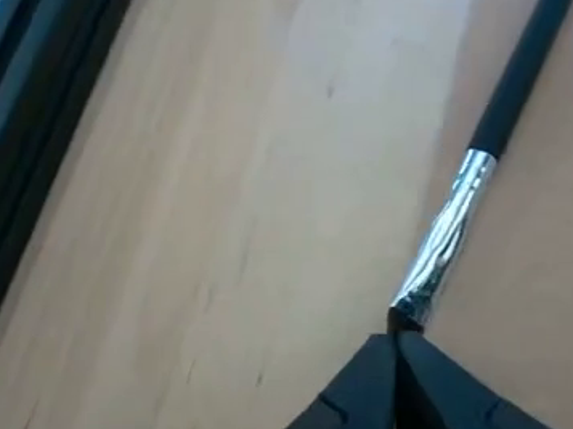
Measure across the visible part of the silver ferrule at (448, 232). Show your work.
Actual size ≈ 4.1 cm
Endpoints: (406, 317), (488, 153)
Size in pixels = sqrt((488 - 406)^2 + (317 - 153)^2) = 183 px
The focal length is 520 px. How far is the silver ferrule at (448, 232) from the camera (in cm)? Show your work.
Depth = focal length * actual size / size in pixels = 520 * 4.1 / 183 = 11.7 cm
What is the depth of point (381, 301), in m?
0.110
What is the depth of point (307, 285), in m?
0.115
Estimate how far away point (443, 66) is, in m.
0.124
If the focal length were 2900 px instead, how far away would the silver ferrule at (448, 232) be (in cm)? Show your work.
Depth = focal length * actual size / size in pixels = 2900 * 4.1 / 183 = 65.0 cm
